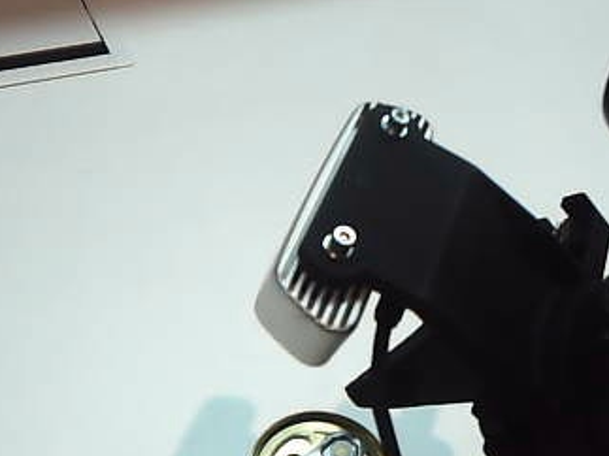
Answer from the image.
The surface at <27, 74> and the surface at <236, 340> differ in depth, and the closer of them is the surface at <236, 340>.
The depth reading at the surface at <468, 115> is 59 cm.
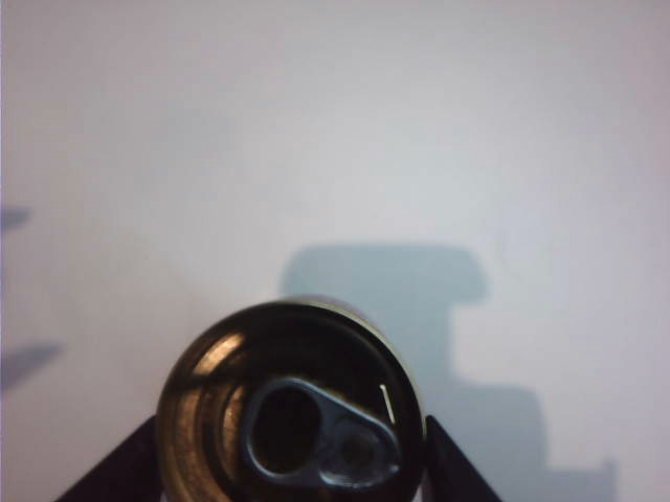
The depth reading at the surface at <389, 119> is 23 cm.
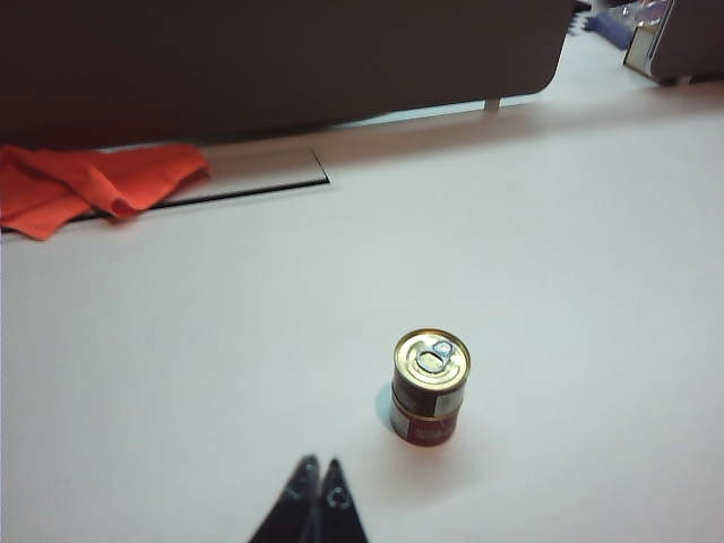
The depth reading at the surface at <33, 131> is 64 cm.
